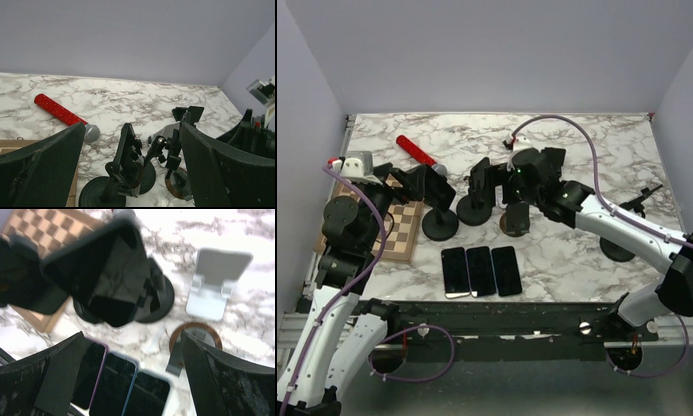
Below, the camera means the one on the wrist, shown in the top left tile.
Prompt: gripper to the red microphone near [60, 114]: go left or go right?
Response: left

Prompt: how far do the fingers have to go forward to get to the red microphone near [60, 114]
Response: 223 millimeters

